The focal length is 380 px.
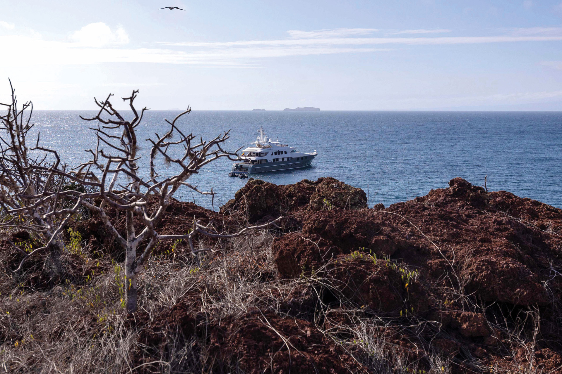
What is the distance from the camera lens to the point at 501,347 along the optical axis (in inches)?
126

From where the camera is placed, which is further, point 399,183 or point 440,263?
point 399,183

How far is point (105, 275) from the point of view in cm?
424

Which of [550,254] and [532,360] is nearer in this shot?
[532,360]

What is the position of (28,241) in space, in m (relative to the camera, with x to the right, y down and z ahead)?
(-3.32, 0.72, 4.96)

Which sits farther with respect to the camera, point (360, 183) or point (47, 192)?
point (360, 183)

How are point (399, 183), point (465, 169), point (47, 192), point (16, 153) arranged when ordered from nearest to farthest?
point (47, 192), point (16, 153), point (399, 183), point (465, 169)

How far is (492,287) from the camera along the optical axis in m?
3.61

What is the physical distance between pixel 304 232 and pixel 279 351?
1726 millimetres

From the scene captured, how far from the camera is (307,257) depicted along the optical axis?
3869 mm

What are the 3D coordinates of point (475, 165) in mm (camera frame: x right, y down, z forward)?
(28431, -3183, 55156)

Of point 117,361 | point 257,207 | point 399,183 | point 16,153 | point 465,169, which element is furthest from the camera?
point 465,169

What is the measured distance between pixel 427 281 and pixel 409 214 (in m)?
1.61

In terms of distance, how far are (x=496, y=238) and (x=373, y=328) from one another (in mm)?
2271

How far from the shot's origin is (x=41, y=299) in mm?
3914

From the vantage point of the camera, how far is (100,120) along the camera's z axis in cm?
294

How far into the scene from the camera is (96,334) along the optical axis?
307 cm

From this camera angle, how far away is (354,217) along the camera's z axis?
443cm

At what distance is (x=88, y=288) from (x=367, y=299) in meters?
2.87

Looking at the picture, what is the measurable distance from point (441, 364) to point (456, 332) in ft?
1.62

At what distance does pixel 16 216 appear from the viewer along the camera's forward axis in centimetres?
561

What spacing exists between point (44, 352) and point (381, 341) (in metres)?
2.68

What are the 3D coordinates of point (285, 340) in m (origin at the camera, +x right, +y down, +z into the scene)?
(0.04, 1.14, 2.81)
